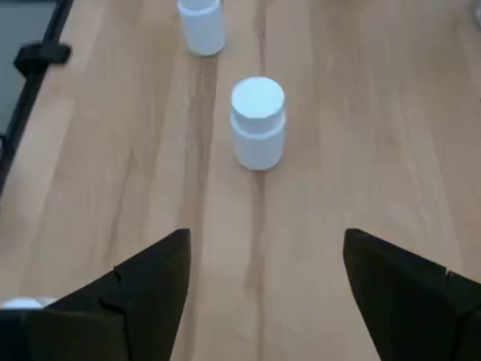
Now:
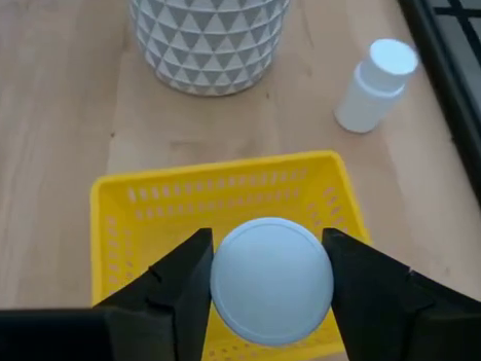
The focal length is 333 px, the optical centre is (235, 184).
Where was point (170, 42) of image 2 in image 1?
out of view
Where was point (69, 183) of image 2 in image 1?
[461, 144]
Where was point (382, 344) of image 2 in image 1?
on the gripper
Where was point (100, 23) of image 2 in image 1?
[422, 4]
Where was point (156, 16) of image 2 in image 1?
out of view
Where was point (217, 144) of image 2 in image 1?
out of view
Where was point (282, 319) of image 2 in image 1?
out of view
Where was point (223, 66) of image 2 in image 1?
out of view
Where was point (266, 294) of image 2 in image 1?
out of view
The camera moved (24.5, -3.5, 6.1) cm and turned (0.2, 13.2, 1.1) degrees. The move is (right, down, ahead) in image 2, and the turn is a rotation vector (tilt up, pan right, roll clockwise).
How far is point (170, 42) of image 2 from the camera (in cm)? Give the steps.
In image 1: out of view, so can't triangulate
Depth ≈ 24.2 cm
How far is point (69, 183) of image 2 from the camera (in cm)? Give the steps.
In image 1: (461, 144)
Lens distortion: small
With the camera's turn undone = (461, 144) rotated by (-0.2, -13.2, -1.1) degrees = (362, 147)
Parallax in x = 362 - 69 = 293 px
Pixels from centre = 362 - 235 = 127 px
Depth = (focal length * move right - pixels from centre * move ahead) / parallax = (333 * 24.5 - 127 * 6.1) / 293 = (8158.5 - 774.7) / 293 = 7383.8 / 293 = 25.2 cm
